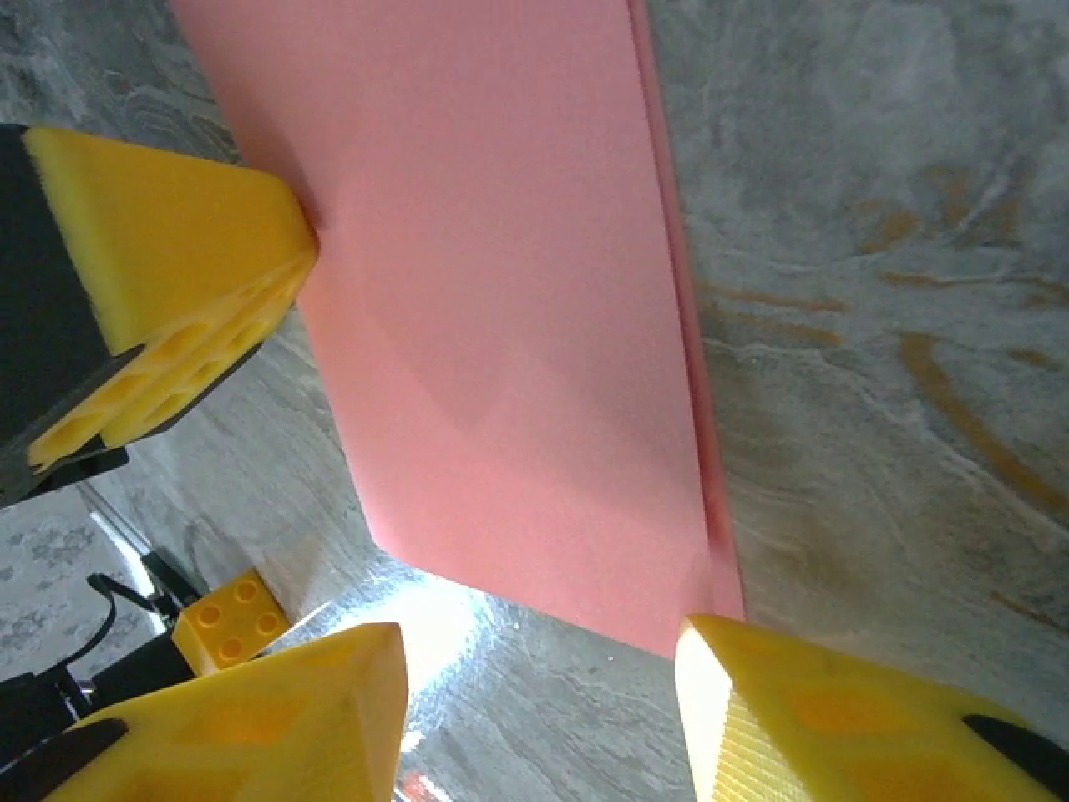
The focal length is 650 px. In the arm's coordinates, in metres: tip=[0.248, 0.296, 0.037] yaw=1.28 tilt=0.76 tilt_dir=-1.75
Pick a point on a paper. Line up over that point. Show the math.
Paper: at (491, 299)
Where the gripper would land: (632, 569)
Gap right in the image ~ -0.028 m
Gap up in the image ~ 0.041 m
Image right, in the arm's axes = (cos(yaw), sin(yaw)) = (cos(1.28), sin(1.28)) = (0.287, 0.958)
Image up, in the arm's axes = (-sin(yaw), cos(yaw)) = (-0.958, 0.287)
Move = gap right * image right + gap up * image up = -0.028 * (0.287, 0.958) + 0.041 * (-0.958, 0.287) = (-0.047, -0.015) m
Target = tip + move = (0.248, 0.296) + (-0.047, -0.015) = (0.201, 0.281) m
Length of the move = sqrt((-0.047)**2 + (-0.015)**2) = 0.049 m
Lined up before moving (within 0.02 m)? 0.049 >= 0.02, so no
